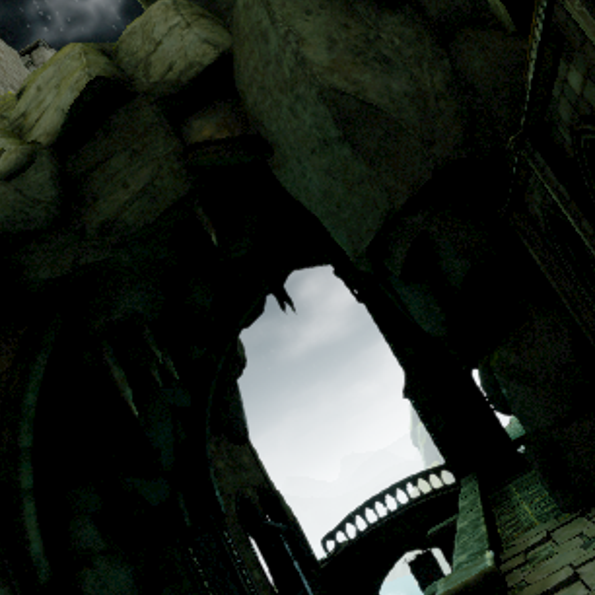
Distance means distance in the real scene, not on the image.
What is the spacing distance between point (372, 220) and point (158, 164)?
5513mm

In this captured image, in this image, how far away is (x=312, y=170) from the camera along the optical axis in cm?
1403

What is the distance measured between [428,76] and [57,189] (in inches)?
350

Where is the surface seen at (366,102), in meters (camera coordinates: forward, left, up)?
(12.17, -1.44, 3.85)

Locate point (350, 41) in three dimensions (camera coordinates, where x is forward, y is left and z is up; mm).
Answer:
(12568, -1171, 5175)

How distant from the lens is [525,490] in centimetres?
1792

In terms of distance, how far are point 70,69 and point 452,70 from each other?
8893 millimetres

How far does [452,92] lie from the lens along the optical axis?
489 inches

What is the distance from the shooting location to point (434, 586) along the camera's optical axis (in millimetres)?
11792

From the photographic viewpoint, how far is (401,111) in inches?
481

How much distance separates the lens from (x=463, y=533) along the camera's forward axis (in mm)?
12427

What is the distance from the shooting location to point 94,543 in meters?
15.8

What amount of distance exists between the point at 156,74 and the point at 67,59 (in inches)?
82.9

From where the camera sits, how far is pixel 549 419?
12.0 meters

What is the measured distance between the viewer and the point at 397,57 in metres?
12.6

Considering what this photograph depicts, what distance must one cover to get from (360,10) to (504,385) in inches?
334

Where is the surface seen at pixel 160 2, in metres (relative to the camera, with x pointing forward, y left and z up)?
(15.47, 3.15, 7.07)
